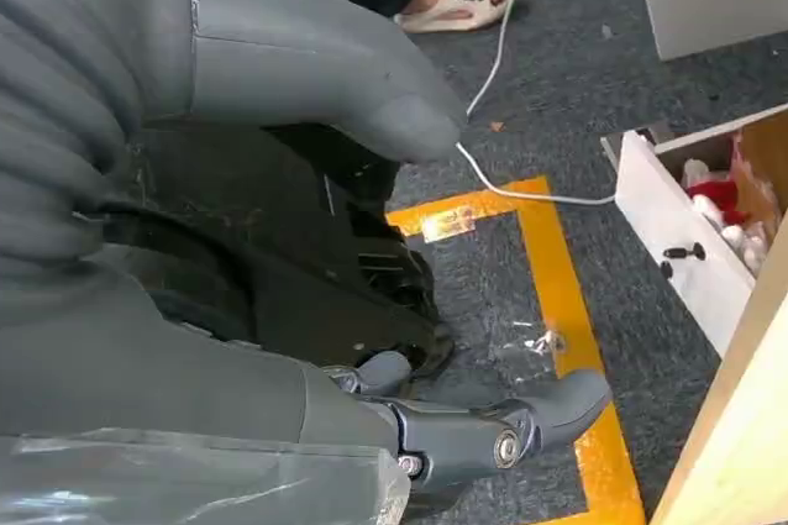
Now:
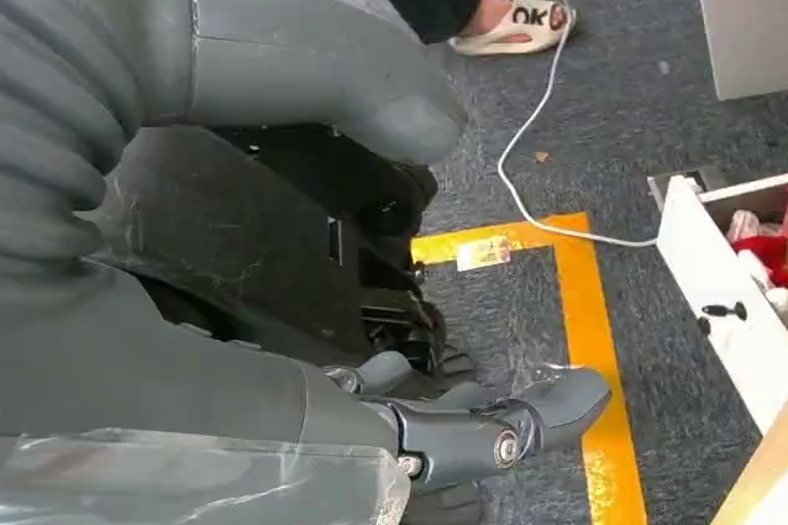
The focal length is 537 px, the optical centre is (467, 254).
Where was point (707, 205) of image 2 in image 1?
[659, 156]
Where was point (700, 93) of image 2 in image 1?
[643, 55]
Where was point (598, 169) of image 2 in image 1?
[552, 134]
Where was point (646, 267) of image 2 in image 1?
[607, 222]
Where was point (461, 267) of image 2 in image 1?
[428, 239]
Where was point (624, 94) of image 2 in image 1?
[570, 60]
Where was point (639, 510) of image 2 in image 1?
[620, 446]
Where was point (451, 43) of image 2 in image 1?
[396, 21]
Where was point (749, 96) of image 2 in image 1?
[688, 55]
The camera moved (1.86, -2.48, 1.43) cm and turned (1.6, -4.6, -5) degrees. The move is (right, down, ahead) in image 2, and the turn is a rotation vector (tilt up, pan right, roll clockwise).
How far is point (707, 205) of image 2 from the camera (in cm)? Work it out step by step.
In image 1: (659, 156)
Lens distortion: small
With the camera's turn undone = (659, 156) rotated by (-1.6, 4.6, 5) degrees = (716, 188)
Disparity in y = 188 − 205 = -17 px
Pixels from centre = 188 − 254 = -66 px
Depth = (focal length × move down − pixels from centre × move ahead) / disparity = (537 × (-2.48) − (-66) × 1.43) / (-17) = (-1331.76 − (-94.38)) / (-17) = -1237.38 / (-17) = 72.8 cm
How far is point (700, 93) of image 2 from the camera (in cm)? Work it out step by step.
In image 1: (643, 55)
Lens distortion: small
With the camera's turn undone = (643, 55) rotated by (-1.6, 4.6, 5) degrees = (707, 84)
Disparity in y = 84 − 93 = -9 px, too small to triangulate
Depth ≈ 112.3 cm
